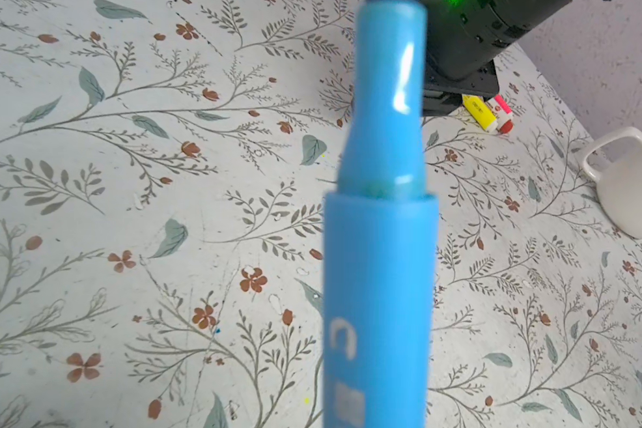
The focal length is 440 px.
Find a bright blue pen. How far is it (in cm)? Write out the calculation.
Pixel: (379, 307)
Endpoints: (323, 300), (433, 302)
Apparent span = √((433 − 323)² + (302 − 300)²) = 110 px
Real span ≈ 1.4 cm
Depth = focal length × real span / apparent span = 440 × 1.4 / 110 = 5.6 cm
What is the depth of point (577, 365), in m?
0.36
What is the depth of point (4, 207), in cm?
21.6
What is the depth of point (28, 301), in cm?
20.2
